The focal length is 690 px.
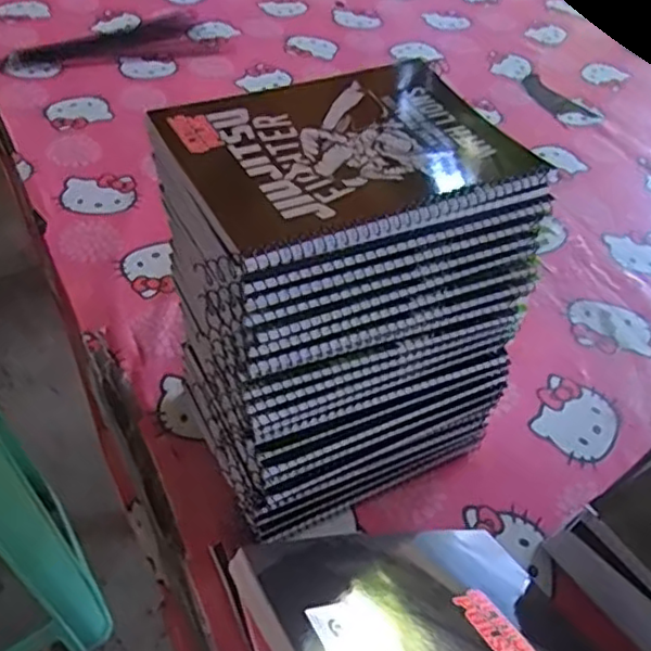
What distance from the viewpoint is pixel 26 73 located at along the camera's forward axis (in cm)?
93.3

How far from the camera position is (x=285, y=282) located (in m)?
0.344

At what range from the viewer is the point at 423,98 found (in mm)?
457

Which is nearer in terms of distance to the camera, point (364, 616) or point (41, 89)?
point (364, 616)

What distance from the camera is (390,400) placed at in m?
0.460

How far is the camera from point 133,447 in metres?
0.546

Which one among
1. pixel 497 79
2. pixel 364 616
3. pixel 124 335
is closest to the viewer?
pixel 364 616

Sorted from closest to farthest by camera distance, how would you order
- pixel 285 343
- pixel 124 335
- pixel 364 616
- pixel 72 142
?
pixel 364 616 < pixel 285 343 < pixel 124 335 < pixel 72 142

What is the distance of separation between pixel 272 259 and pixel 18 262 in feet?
5.338

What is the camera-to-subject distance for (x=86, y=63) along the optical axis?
96.5 centimetres

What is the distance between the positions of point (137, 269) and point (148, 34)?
51.6cm

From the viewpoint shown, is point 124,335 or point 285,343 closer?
point 285,343

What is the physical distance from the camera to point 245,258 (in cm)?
32.8

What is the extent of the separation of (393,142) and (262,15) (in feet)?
2.721

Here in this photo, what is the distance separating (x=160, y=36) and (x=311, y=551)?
0.899 m

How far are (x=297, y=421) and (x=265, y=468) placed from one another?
1.53 inches

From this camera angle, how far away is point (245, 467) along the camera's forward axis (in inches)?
16.85

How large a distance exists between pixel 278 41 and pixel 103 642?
1089 millimetres

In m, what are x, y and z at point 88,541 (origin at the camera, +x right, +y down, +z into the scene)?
(-0.472, 0.431, 1.375)

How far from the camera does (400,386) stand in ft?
1.493

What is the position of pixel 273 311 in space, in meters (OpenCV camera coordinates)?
(-0.027, -0.007, 0.356)

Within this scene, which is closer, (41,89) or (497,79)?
(41,89)

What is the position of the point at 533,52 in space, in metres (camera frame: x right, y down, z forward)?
(0.336, -0.442, 1.118)
